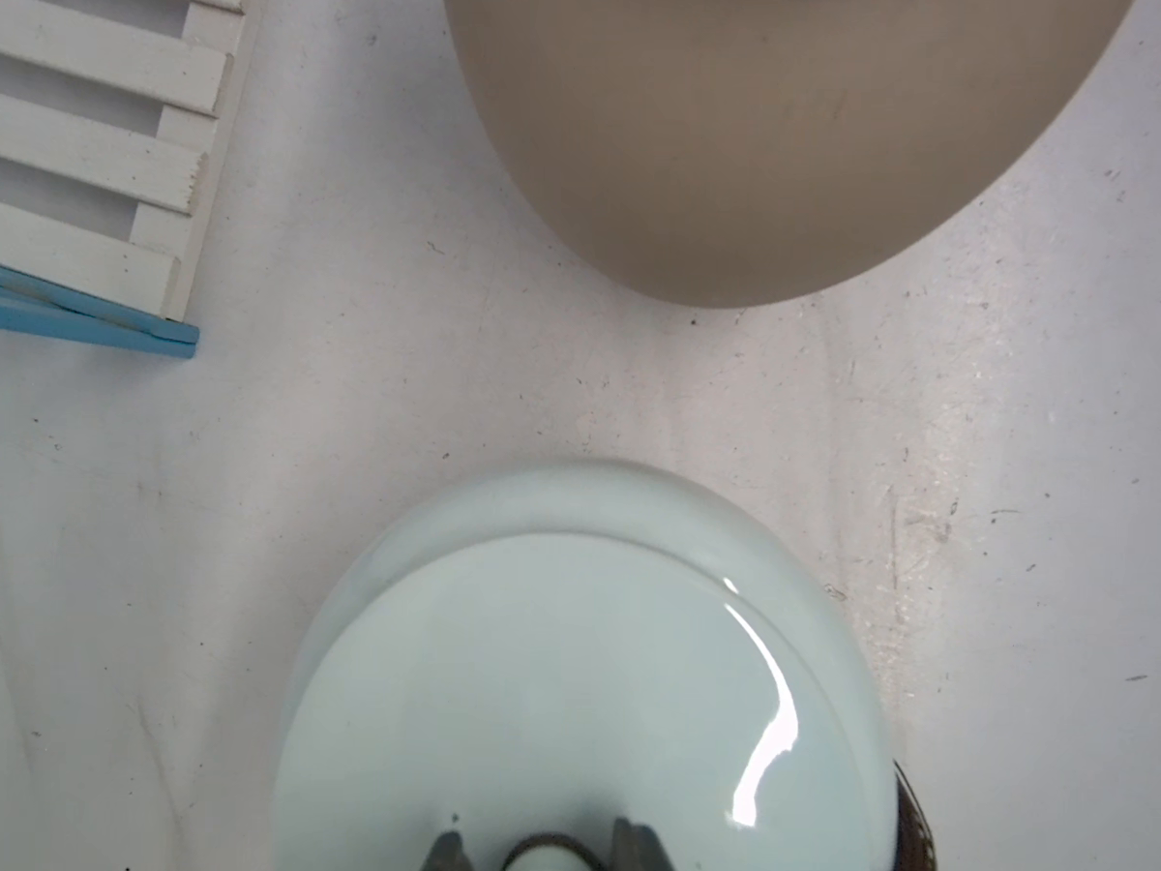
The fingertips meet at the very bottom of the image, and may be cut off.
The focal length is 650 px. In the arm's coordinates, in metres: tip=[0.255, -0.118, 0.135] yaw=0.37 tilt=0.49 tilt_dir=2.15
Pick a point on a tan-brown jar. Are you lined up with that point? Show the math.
Tan-brown jar: pixel (777, 135)
Spot straight below the gripper: (530, 854)
Gap right in the image ≈ 0.036 m
Gap up in the image ≈ 0.099 m
Image right, in the arm's axes = (cos(yaw), sin(yaw)) = (cos(0.37), sin(0.37)) = (0.932, 0.362)
Image up, in the arm's axes = (-sin(yaw), cos(yaw)) = (-0.362, 0.932)
Move = gap right * image right + gap up * image up = 0.036 * (0.932, 0.362) + 0.099 * (-0.362, 0.932) = (-0.002, 0.105) m
Goal = tip + move = (0.255, -0.118) + (-0.002, 0.105) = (0.253, -0.013) m
Length of the move = sqrt((-0.002)^2 + 0.105^2) = 0.105 m
Lined up (within 0.02 m)? 0.105 >= 0.02, so no
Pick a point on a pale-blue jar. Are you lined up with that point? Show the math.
Pale-blue jar: pixel (576, 689)
Spot straight below the gripper: (530, 854)
Gap right in the image ≈ 0.007 m
Gap up in the image ≈ 0.023 m
Image right, in the arm's axes = (cos(yaw), sin(yaw)) = (cos(0.37), sin(0.37)) = (0.932, 0.362)
Image up, in the arm's axes = (-sin(yaw), cos(yaw)) = (-0.362, 0.932)
Move = gap right * image right + gap up * image up = 0.007 * (0.932, 0.362) + 0.023 * (-0.362, 0.932) = (-0.002, 0.024) m
Goal = tip + move = (0.255, -0.118) + (-0.002, 0.024) = (0.253, -0.094) m
Length of the move = sqrt((-0.002)^2 + 0.024^2) = 0.024 m
Lined up (within 0.02 m)? 0.024 >= 0.02, so no
